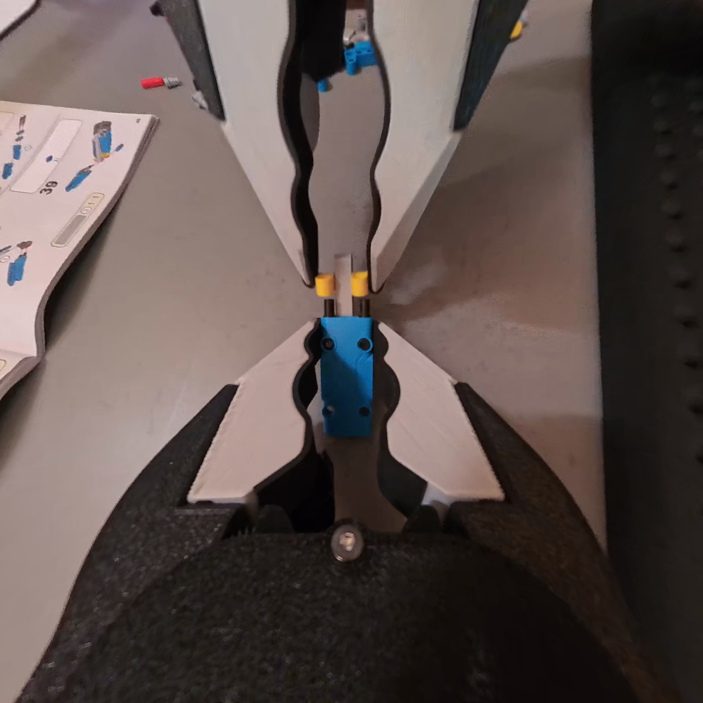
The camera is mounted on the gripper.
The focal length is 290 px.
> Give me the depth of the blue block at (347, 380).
Roughly 5.3 inches
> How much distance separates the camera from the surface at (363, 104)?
Roughly 8.6 inches
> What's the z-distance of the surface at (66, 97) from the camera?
Roughly 8.8 inches
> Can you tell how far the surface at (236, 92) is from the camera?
Roughly 3.4 inches
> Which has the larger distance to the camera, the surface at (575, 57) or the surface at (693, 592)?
The surface at (575, 57)
